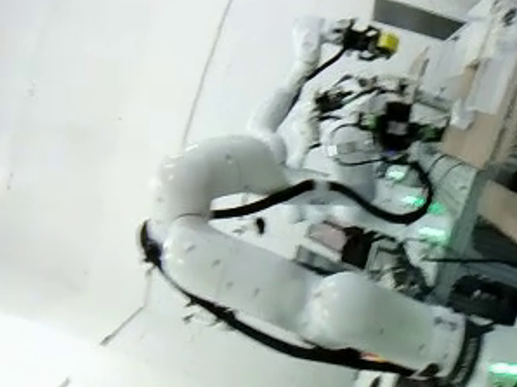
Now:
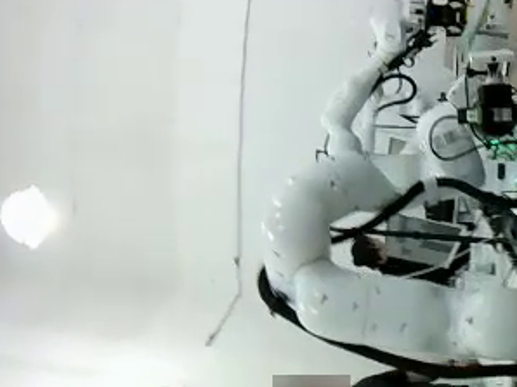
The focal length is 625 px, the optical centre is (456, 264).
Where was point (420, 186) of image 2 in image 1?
[311, 184]
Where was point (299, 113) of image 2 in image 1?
hidden
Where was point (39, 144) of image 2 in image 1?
out of view
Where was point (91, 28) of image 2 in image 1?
[69, 8]
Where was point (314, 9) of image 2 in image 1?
[281, 46]
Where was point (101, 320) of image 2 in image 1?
[6, 295]
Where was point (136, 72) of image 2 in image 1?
[99, 62]
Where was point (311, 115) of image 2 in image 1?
hidden
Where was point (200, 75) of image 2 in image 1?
[158, 82]
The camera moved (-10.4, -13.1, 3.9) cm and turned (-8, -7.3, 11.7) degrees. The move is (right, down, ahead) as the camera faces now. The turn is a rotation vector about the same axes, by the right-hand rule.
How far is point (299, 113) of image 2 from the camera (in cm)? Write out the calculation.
Match in image 1: hidden, so can't triangulate
Estimated depth ≈ 485.2 cm
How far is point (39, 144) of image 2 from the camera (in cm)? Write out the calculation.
Match in image 1: out of view, so can't triangulate
Estimated depth ≈ 456.1 cm
